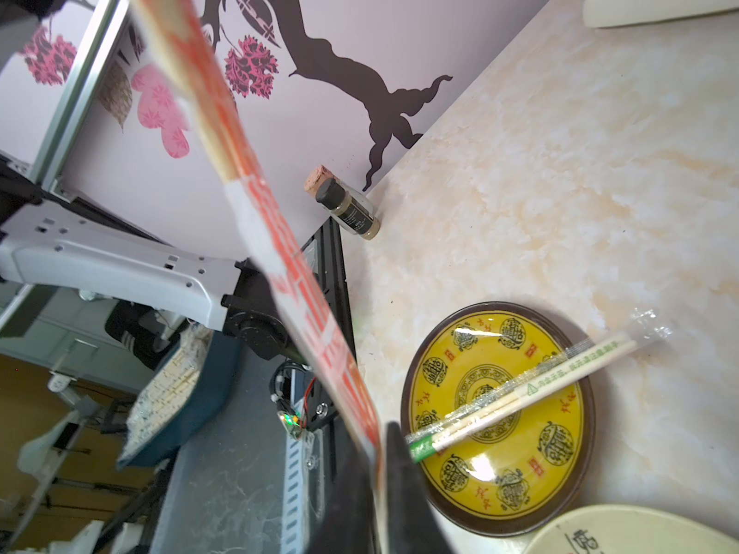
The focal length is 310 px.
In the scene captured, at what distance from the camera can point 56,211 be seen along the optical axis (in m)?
0.303

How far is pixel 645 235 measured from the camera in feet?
0.710

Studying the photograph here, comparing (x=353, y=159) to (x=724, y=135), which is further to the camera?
(x=353, y=159)

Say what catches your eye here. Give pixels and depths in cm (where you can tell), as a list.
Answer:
- red-printed packaging (289, 258)
- small corked bottle (347, 205): 46.4 cm

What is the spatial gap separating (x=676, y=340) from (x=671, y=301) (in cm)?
2.4

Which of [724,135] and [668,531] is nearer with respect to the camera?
[668,531]

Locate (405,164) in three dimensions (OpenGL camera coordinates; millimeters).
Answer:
(63, 186, -540)

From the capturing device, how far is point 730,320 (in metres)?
0.167

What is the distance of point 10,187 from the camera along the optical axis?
28.7 cm

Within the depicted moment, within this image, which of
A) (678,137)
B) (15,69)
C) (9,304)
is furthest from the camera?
(9,304)

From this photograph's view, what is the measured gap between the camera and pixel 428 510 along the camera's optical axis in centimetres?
6.2

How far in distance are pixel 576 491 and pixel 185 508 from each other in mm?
593

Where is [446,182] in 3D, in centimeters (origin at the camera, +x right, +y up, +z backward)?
(10.8, 12.4, -42.6)

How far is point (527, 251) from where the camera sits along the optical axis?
281mm

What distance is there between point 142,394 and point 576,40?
0.959 meters

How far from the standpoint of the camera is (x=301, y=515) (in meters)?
0.064

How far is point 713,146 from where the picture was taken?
209mm

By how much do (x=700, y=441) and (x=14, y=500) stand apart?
9.409 ft
